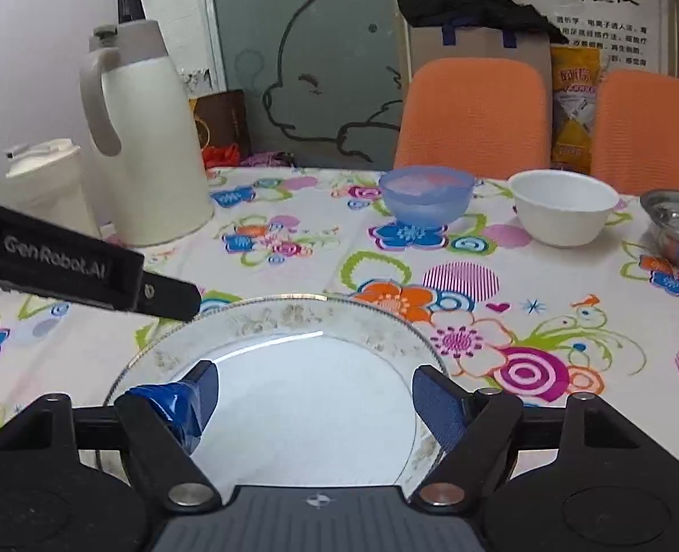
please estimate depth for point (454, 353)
26.5 cm.
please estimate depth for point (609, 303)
28.4 cm.
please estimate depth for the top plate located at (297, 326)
24.8 cm.
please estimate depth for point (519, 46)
99.6 cm.
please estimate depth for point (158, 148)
41.5 cm.
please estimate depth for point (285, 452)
18.3 cm.
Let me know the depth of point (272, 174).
64.7 cm.
